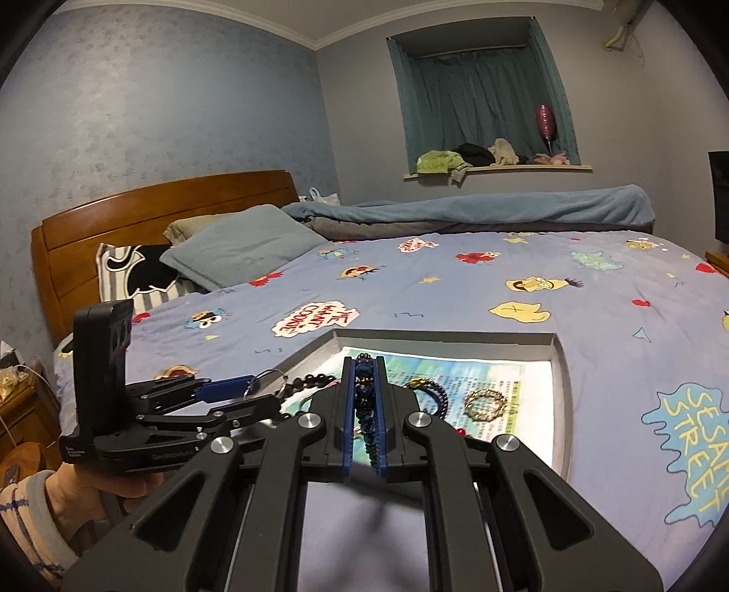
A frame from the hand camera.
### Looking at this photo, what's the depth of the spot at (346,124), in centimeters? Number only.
226.4

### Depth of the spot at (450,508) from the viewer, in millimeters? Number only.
46

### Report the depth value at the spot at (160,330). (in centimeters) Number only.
60.6

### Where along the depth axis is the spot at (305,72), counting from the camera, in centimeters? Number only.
197.2

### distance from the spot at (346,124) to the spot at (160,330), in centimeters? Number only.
242.2

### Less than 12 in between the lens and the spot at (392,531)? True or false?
true

